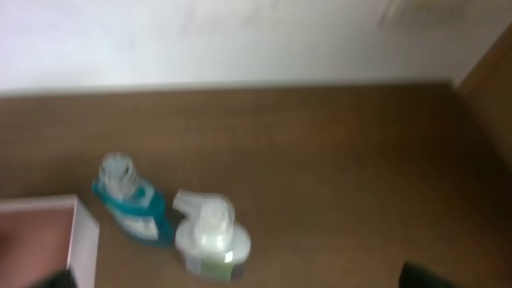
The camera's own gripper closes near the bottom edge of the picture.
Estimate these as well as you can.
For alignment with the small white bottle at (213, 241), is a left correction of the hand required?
yes

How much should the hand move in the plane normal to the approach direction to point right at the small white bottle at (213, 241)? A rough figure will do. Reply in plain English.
In the gripper's frame, pointing the fingers straight at the small white bottle at (213, 241) calls for a shift of 1 cm to the left and 12 cm down.

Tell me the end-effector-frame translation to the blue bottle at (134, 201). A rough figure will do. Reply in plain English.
Measured from the fingertips in the tool frame, the blue bottle at (134, 201) lies 9 cm to the left, 9 cm down and 20 cm forward.

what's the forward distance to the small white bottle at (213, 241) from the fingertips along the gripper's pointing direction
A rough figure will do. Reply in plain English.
The approach depth from the fingertips to the small white bottle at (213, 241) is about 18 cm.

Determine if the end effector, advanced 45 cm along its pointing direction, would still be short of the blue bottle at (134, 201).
no

